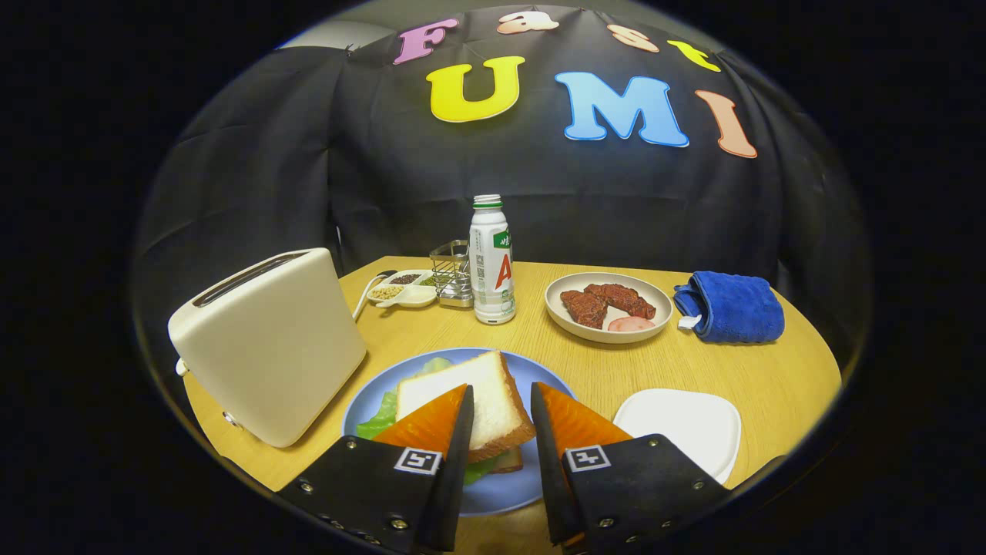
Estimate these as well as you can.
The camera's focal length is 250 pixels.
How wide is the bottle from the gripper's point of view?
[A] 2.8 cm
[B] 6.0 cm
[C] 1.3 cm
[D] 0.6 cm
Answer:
B
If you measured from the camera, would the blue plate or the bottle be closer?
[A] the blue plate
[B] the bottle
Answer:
A
